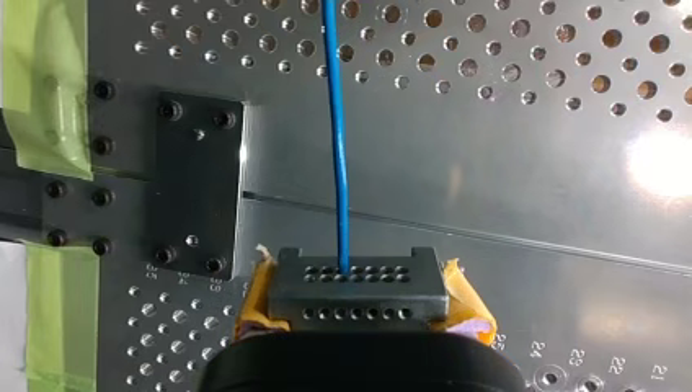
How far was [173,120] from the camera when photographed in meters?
0.261

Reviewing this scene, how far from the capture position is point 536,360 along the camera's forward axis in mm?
259

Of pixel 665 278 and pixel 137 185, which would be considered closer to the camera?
pixel 665 278

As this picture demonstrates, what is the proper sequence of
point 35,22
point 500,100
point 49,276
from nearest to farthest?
point 500,100
point 35,22
point 49,276

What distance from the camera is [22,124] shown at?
0.917 ft

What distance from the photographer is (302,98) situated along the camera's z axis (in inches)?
9.91

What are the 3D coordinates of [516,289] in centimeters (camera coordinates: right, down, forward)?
(8.6, 4.1, 25.3)

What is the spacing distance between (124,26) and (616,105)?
249mm

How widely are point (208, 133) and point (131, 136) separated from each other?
0.157 feet

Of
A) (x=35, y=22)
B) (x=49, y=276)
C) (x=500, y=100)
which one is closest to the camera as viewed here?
(x=500, y=100)

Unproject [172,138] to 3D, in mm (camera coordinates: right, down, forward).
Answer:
(-95, -39, 266)

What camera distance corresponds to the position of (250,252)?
276 mm

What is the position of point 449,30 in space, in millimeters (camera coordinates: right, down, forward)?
(48, -84, 232)

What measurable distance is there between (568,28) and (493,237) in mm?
103

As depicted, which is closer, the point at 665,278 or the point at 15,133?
the point at 665,278

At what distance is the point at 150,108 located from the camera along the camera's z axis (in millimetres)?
269

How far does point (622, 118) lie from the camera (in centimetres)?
22.7

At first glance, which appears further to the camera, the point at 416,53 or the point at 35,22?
the point at 35,22

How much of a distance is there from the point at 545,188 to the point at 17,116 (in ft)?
0.949

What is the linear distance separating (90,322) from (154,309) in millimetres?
44

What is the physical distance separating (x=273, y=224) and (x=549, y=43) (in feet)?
0.536

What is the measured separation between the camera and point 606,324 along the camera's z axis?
0.814 feet

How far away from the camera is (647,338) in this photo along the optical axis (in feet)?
0.807
